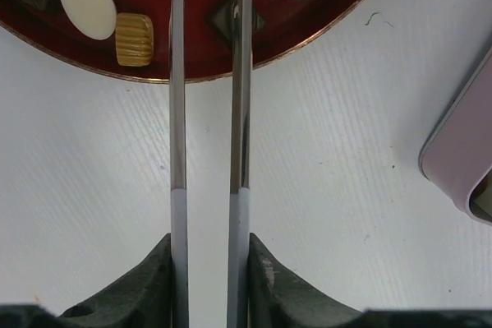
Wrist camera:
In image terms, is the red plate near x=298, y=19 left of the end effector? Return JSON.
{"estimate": false}

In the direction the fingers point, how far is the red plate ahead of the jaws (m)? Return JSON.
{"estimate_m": 0.132}

